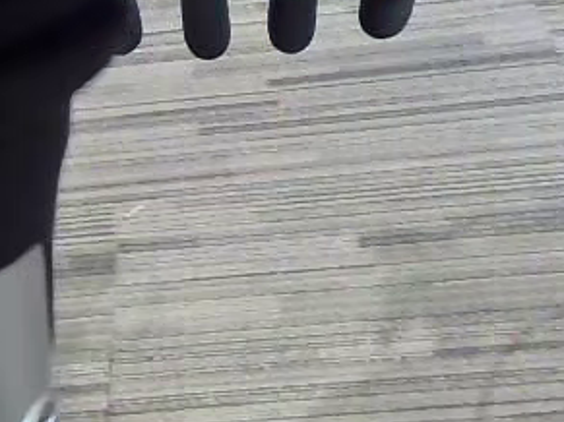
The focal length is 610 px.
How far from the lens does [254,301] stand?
1.934 feet

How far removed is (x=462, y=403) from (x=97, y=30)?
0.55 metres

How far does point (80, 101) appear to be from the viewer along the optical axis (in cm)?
69.8

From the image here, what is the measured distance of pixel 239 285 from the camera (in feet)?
1.95

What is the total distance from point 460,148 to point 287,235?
21.3 centimetres

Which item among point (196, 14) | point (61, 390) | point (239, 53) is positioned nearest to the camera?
point (196, 14)

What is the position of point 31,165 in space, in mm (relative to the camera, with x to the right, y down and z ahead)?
(-26, -5, 62)

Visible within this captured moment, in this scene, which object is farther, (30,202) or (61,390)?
(61,390)

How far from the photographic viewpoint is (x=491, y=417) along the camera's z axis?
0.55 meters

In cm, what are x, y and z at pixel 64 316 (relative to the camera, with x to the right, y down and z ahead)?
(-20.7, 10.1, 57.6)

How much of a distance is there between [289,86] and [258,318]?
0.936 ft

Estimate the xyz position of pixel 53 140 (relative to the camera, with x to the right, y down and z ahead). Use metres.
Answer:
(-0.025, -0.008, 0.063)

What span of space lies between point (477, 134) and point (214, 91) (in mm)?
297

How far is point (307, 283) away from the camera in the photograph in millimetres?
599

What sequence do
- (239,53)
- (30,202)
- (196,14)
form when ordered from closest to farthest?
(30,202), (196,14), (239,53)

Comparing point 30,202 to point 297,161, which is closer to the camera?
point 30,202

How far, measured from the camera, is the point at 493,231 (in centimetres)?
62.9

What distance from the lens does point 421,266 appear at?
0.61 meters

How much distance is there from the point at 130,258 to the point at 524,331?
370 millimetres

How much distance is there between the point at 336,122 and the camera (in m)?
0.69

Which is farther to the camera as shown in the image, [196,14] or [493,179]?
[493,179]

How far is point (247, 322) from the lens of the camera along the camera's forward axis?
0.58 meters

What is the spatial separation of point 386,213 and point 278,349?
179 millimetres
